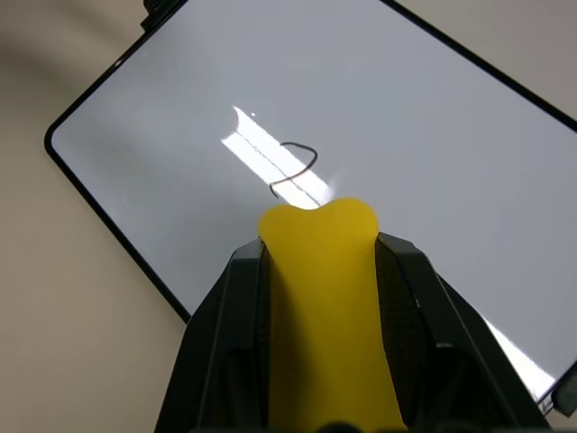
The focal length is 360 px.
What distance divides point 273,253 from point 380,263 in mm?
27

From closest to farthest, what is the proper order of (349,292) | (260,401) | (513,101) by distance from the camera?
(260,401) → (349,292) → (513,101)

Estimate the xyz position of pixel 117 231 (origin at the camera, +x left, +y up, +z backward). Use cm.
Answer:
(7.9, -0.7, -16.9)

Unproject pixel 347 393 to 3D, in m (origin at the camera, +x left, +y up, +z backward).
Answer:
(-0.015, -0.041, -0.081)

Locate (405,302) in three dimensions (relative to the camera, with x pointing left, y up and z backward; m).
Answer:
(-0.024, -0.017, -0.070)

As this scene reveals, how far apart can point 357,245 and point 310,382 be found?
1.39 inches

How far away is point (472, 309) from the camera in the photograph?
0.217ft

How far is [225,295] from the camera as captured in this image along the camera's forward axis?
7.1 centimetres

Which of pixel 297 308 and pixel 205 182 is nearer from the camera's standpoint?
pixel 297 308

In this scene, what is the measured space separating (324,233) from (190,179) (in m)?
0.095

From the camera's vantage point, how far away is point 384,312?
8.4cm

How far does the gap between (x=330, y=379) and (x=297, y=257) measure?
3.0cm

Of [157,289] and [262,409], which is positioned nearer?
[262,409]

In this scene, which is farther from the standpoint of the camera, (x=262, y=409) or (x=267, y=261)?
(x=267, y=261)

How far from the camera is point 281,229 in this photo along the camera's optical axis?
0.096 m

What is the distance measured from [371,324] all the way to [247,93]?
5.00 inches

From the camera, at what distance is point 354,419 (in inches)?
3.10

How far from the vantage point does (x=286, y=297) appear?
9.0 centimetres

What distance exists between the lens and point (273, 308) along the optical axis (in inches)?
3.52

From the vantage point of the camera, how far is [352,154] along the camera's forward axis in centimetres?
15.5

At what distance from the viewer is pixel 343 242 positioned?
94 mm

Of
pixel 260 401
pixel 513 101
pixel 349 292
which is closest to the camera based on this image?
pixel 260 401

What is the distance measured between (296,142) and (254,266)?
9.5 centimetres
